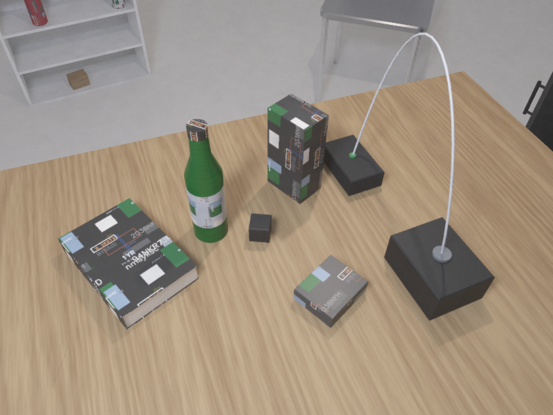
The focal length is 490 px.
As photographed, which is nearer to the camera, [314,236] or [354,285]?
[354,285]

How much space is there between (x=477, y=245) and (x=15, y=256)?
78.5 cm

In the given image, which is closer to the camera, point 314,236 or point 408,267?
point 408,267

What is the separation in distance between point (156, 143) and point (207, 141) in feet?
1.14

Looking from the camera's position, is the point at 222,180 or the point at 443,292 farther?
the point at 222,180

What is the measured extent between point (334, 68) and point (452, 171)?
1.99 meters

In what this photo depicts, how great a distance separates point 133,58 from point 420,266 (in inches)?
87.62

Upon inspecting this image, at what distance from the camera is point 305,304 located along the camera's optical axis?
750 millimetres

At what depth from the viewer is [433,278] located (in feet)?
2.37

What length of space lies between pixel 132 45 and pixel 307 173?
1771 mm

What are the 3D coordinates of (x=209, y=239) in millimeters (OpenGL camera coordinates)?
(-114, -55, -832)

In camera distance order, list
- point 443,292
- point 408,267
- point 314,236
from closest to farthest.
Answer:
point 443,292, point 408,267, point 314,236

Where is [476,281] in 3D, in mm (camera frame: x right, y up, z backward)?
(295, -108, -719)

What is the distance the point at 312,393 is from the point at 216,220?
307mm

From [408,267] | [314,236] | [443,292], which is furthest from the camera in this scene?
[314,236]

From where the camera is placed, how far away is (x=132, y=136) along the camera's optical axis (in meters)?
2.15

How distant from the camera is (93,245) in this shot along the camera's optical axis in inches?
31.05

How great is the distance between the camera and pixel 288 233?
2.805 feet

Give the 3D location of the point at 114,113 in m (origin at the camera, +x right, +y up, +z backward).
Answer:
(-0.749, 0.433, -2.253)

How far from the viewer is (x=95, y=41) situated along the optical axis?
7.637 ft

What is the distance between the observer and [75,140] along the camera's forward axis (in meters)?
2.12

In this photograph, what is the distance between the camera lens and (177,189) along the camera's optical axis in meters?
0.92

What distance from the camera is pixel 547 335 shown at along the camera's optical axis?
0.73 m
